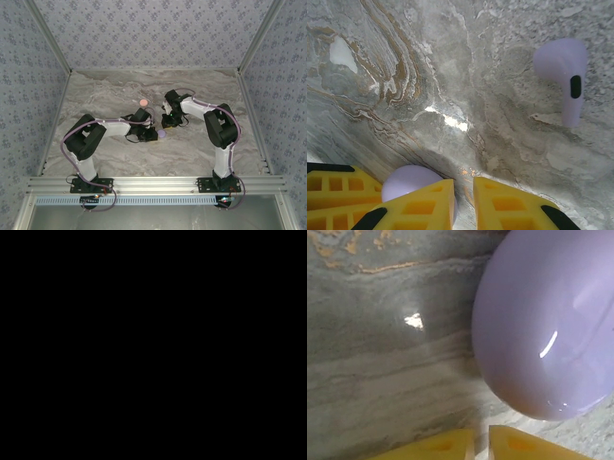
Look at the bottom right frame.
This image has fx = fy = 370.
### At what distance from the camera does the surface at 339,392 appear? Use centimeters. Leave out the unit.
6.9

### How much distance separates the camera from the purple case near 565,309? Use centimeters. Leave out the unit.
6.7

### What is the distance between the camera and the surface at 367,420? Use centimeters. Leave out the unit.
7.5

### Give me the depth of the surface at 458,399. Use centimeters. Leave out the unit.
8.8

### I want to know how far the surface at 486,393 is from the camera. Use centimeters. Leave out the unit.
9.3

